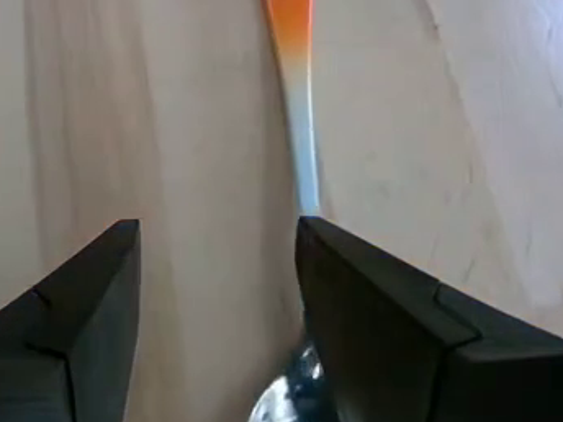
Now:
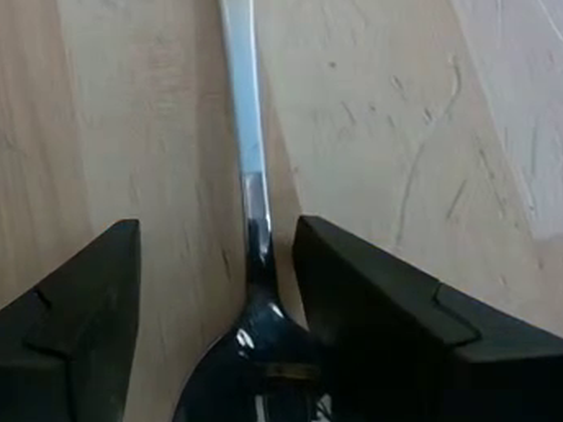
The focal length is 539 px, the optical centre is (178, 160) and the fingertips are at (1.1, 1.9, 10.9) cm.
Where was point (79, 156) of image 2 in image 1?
[163, 206]
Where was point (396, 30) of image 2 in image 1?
[422, 129]
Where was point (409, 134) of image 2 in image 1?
[432, 213]
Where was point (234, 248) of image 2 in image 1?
[291, 300]
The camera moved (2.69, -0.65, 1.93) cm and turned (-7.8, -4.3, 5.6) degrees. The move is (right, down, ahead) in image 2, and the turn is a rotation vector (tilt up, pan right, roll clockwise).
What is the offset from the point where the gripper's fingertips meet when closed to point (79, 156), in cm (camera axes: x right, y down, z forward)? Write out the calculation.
Same point in image 1: (163, 206)
Lens distortion: small
Corrected for the turn = (163, 206) rotated by (7.8, 4.3, -5.6) degrees = (204, 132)
Parallax in x = 204 − 79 = 125 px
Pixels from centre = 204 − 178 = 26 px
Depth = (focal length × move right − pixels from centre × move ahead) ÷ parallax = (539 × 2.69 − 26 × 1.93) ÷ 125 = (1449.91 − 50.18) ÷ 125 = 1399.73 ÷ 125 = 11.2 cm
Right of the camera = (x − centre x) × depth ÷ focal length = (79 − 178) × 11.2 ÷ 539 = -2.1 cm
Down from the camera = (y − centre y) × depth ÷ focal length = (156 − 160) × 11.2 ÷ 539 = -0.1 cm
Offset = (right, down, depth) − fingertips = (-2.1, -0.1, 11.2) − (1.1, 1.9, 10.9) = (-3.2, -2.0, 0.3) cm
Between the fingers? maybe
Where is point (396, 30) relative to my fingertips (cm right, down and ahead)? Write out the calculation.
Same point in image 1: (422, 129)
Lens distortion: small
Corrected for the turn = (422, 129) rotated by (7.8, 4.3, -5.6) degrees = (470, 24)
Parallax in x = 470 − 396 = 74 px
Pixels from centre = 470 − 178 = 292 px
Depth = (focal length × move right − pixels from centre × move ahead) ÷ parallax = (539 × 2.69 − 292 × 1.93) ÷ 74 = (1449.91 − 563.56) ÷ 74 = 886.35 ÷ 74 = 12.0 cm
Right of the camera = (x − centre x) × depth ÷ focal length = (396 − 178) × 12.0 ÷ 539 = 4.9 cm
Down from the camera = (y − centre y) × depth ÷ focal length = (30 − 160) × 12.0 ÷ 539 = -2.9 cm
Offset = (right, down, depth) − fingertips = (4.9, -2.9, 12.0) − (1.1, 1.9, 10.9) = (3.8, -4.8, 1.1) cm
Between the fingers? no
